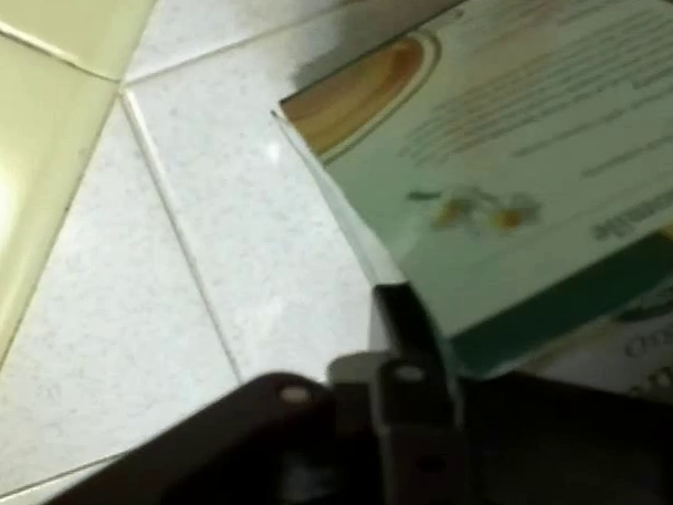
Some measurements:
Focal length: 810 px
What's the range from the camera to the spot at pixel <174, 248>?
0.226 m
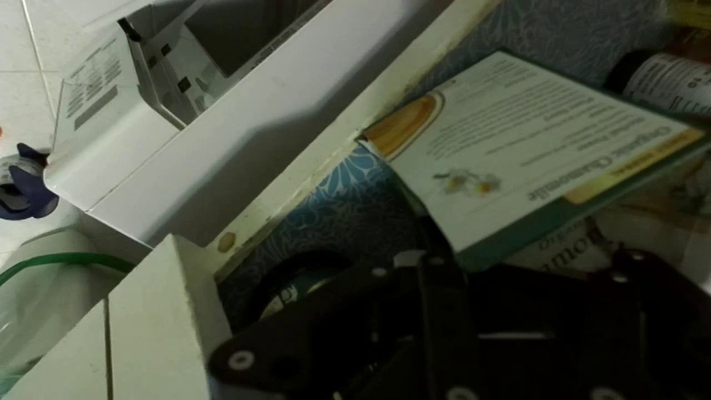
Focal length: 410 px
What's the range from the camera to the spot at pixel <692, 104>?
0.233 m
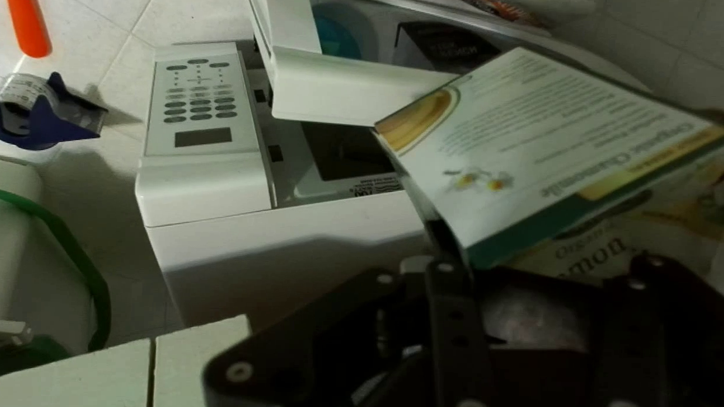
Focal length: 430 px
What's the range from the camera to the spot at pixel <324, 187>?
0.319 m
